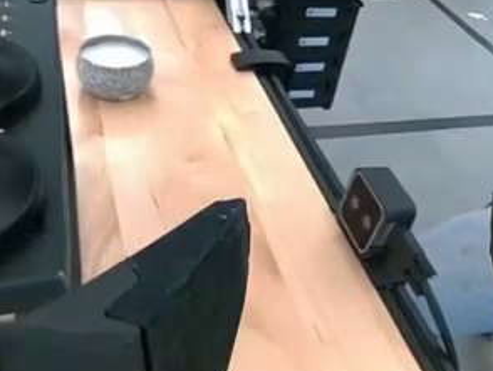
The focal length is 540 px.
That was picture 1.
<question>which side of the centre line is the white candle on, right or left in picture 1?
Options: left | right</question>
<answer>left</answer>
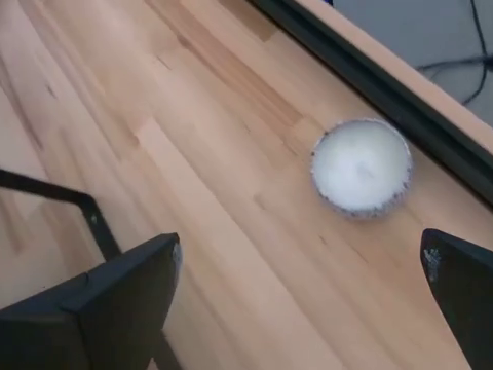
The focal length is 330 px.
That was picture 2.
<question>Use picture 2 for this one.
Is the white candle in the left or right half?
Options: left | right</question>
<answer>right</answer>
